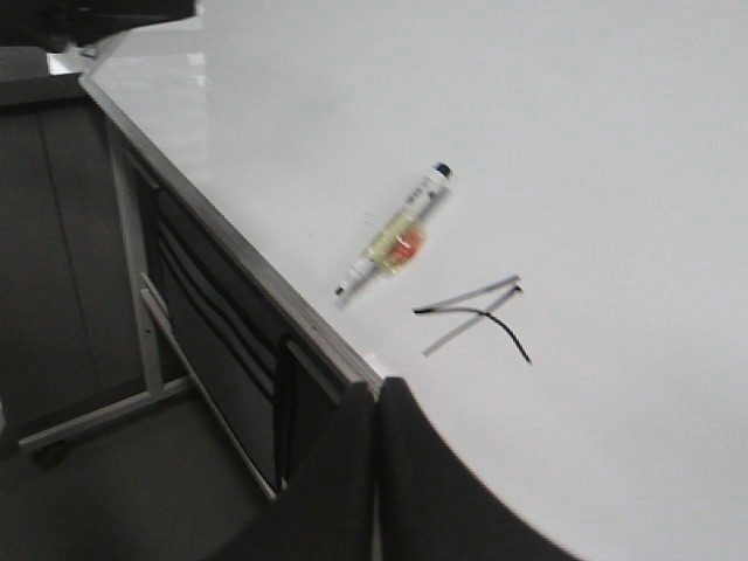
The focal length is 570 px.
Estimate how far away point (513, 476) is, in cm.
34.9
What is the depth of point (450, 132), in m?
0.469
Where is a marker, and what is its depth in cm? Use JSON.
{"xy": [393, 246], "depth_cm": 43.5}
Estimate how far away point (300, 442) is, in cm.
69.7
